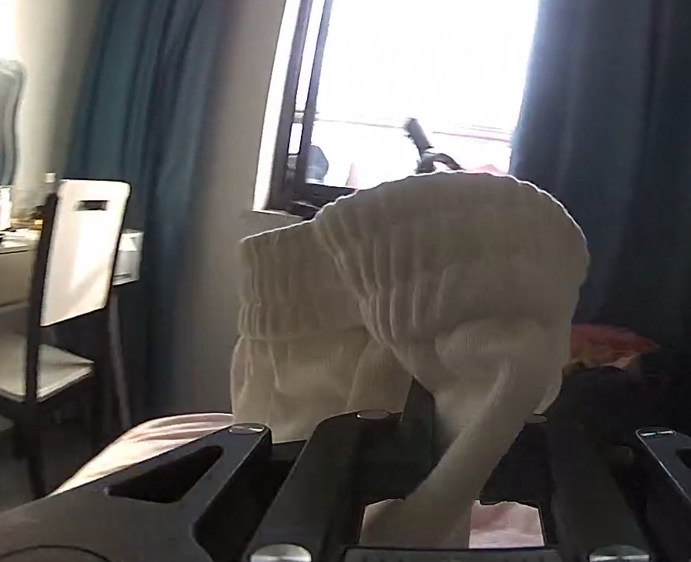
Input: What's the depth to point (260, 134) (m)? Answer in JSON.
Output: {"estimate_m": 1.893}
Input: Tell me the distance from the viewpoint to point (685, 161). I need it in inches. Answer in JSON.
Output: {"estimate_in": 57.9}
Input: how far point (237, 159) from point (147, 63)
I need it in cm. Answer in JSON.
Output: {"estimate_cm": 47.6}
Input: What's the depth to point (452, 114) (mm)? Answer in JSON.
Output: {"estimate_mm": 1823}
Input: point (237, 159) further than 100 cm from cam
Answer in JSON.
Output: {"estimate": true}
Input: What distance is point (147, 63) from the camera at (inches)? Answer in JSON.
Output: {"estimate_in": 71.8}
